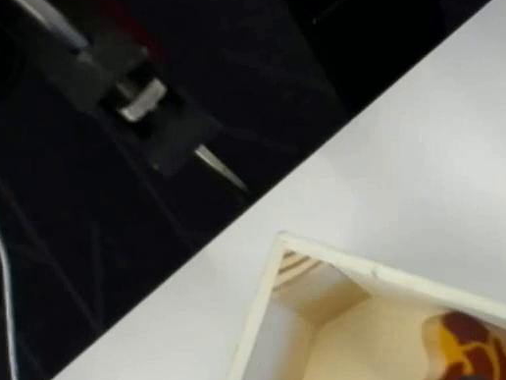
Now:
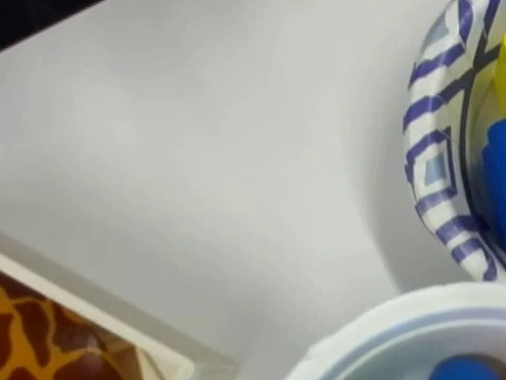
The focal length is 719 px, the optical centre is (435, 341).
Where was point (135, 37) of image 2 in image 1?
[485, 66]
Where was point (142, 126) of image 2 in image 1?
out of view
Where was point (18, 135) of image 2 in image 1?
[392, 190]
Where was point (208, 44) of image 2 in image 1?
out of view
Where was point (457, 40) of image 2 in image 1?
out of view
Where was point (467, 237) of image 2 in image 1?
out of view
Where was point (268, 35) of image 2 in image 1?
out of view
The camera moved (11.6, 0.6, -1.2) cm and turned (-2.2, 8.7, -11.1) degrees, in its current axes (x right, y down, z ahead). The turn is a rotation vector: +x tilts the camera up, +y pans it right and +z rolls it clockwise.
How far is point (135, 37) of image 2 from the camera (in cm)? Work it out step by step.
Same point in image 1: (485, 66)
Lens distortion: small
Without the rotation = (485, 66) rotated by (2.2, -8.7, 11.1) degrees = (432, 40)
Parallax in x = 432 − 135 = 297 px
Pixels from centre = 432 − 435 = -3 px
Depth = (focal length × move right − pixels from centre × move ahead) ÷ parallax = (719 × 11.6 − (-3) × (-1.2)) ÷ 297 = (8340.4 − 3.6) ÷ 297 = 8336.8 ÷ 297 = 28.1 cm
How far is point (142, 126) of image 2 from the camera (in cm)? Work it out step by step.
Same point in image 1: out of view, so can't triangulate
Depth by eye ≈ 28.1 cm
